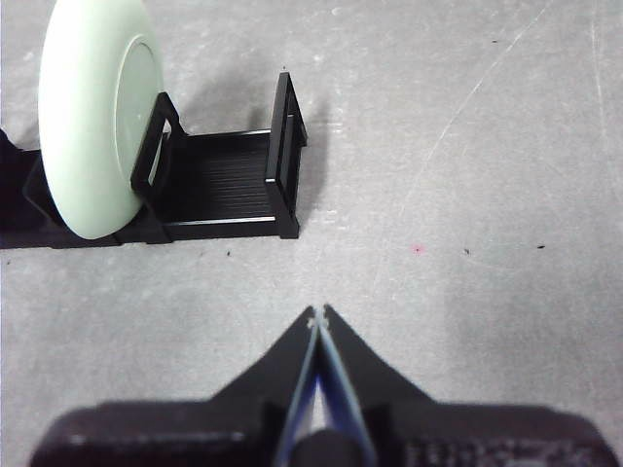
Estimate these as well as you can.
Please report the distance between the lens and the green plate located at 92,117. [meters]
Around 0.267 meters.
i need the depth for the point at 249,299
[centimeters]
Roughly 35.2 centimeters from the viewpoint.
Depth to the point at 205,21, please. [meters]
Approximately 0.574 meters.
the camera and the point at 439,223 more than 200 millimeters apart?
yes
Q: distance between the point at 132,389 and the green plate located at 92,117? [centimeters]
Best guess: 19.7 centimeters.
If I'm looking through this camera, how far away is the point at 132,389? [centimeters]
It's roughly 32.8 centimeters from the lens.
